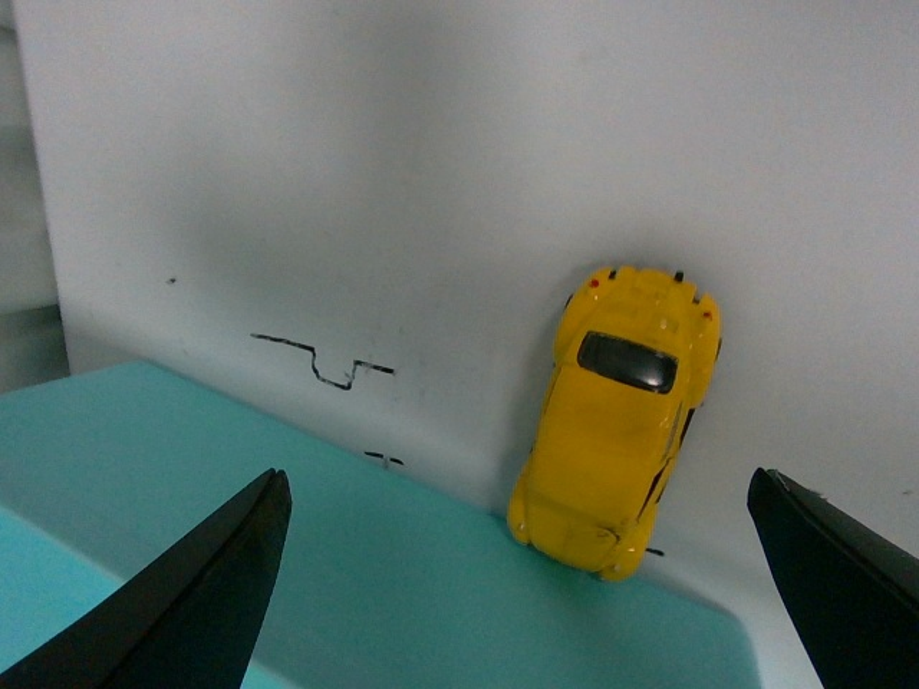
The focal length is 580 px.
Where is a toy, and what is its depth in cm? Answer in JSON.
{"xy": [622, 416], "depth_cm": 15.3}
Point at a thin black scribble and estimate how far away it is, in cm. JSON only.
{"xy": [315, 369], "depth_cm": 24.0}
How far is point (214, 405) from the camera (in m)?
0.26
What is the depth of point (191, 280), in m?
0.25
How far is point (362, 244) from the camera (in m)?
0.21
